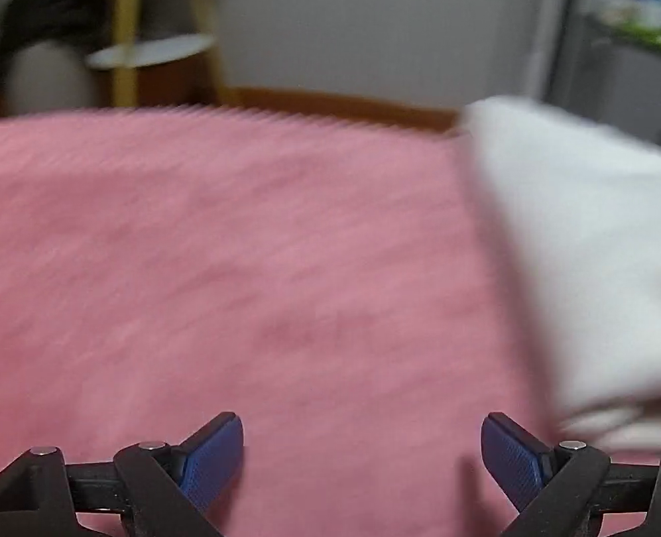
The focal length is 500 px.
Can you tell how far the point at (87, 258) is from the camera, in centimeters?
around 24.0 cm

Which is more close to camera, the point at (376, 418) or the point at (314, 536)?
the point at (314, 536)

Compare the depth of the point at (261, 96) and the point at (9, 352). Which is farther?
the point at (261, 96)

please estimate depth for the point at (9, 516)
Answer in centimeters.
around 6.1 cm

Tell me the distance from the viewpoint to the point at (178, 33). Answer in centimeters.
around 149.2 cm

